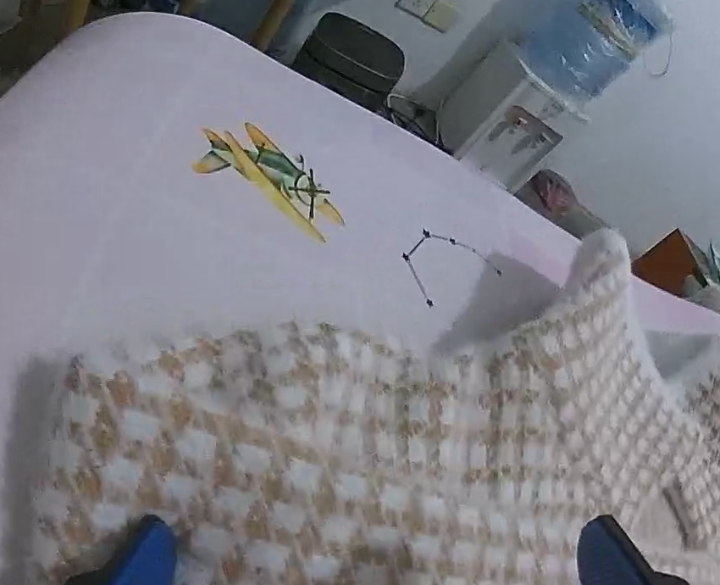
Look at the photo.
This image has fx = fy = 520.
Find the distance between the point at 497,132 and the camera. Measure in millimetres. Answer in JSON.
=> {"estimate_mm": 1377}
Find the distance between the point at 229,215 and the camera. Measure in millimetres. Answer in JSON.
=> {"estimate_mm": 187}
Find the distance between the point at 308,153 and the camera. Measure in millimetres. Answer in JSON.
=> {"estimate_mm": 237}
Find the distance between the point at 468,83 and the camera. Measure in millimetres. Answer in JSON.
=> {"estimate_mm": 1438}
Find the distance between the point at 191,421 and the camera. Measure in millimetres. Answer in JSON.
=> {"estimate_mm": 109}
